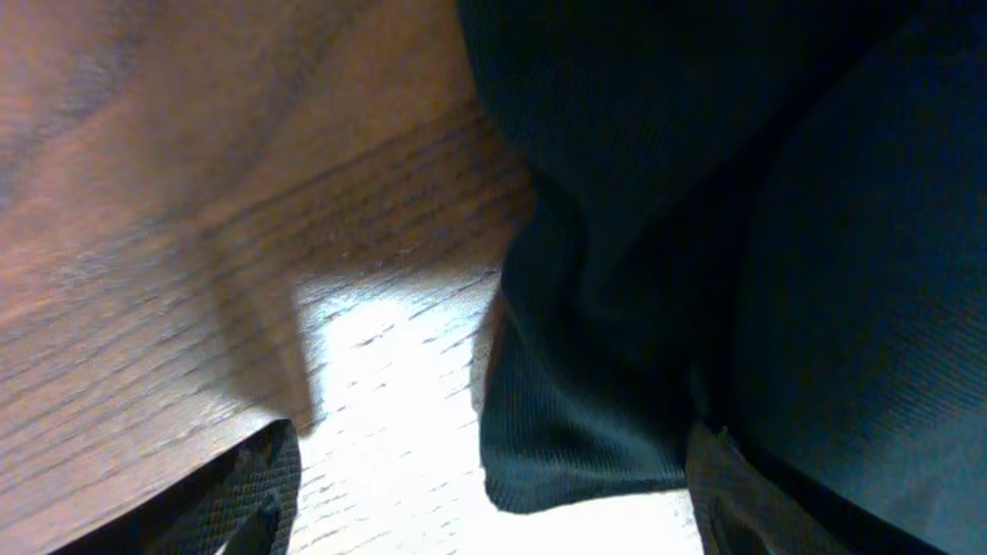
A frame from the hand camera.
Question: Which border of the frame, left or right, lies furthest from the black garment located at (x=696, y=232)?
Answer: left

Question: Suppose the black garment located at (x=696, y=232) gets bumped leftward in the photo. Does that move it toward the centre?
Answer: yes

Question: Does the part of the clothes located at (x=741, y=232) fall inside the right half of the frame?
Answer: yes

